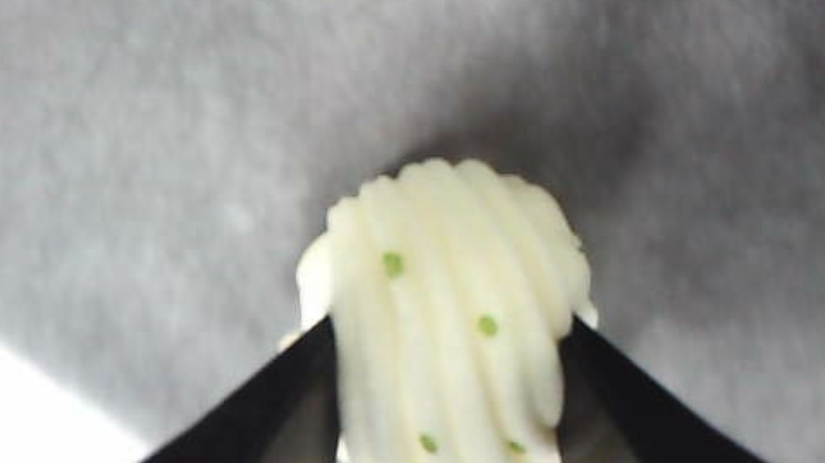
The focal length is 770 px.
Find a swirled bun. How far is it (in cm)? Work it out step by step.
Location: (446, 334)
Edges: (338, 377), (595, 309)
Size in the image = √((595 - 338)² + (377 - 309)²) = 266 px
True size ≈ 3.9 cm
Distance = focal length · true size / size in the image = 770 · 3.9 / 266 = 11.3 cm
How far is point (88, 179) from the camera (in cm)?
14.0
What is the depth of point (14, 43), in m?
0.135
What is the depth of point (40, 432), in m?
0.157
